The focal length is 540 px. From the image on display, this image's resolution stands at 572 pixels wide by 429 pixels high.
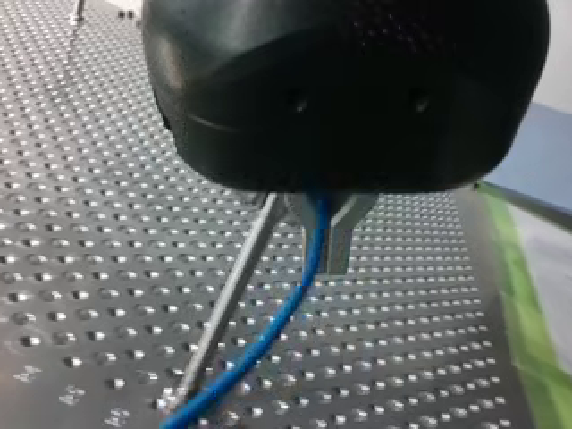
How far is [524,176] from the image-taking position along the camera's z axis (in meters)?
0.873

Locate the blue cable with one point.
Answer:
[281,317]

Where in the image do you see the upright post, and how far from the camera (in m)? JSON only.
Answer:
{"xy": [227, 295], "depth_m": 0.210}

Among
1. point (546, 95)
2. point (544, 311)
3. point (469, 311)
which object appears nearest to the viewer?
point (469, 311)

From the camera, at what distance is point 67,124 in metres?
0.428

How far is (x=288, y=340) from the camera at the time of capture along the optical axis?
0.988 feet

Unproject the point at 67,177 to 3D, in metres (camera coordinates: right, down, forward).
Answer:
(-0.143, -0.024, 0.357)

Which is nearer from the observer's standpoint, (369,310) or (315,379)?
(315,379)

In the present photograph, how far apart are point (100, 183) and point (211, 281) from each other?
0.114m

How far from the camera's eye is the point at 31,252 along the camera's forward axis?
28.0cm

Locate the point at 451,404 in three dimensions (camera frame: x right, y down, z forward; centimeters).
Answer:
(9.5, 10.9, 30.9)

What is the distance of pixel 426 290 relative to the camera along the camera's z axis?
0.425 metres

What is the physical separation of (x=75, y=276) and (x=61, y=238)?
31 mm

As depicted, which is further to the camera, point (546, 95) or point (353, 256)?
point (546, 95)

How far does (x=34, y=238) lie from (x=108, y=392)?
4.27 inches

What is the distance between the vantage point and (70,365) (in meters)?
0.229

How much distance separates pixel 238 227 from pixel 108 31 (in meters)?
0.431

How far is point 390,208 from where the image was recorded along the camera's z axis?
55.7 centimetres

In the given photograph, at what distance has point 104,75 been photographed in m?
0.552
